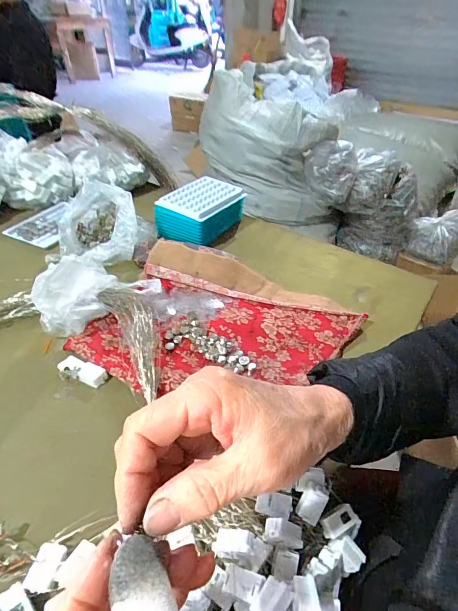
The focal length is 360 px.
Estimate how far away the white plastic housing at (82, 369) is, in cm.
38.4
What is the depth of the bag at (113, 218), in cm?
53.5
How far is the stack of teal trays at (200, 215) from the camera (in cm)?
61.1
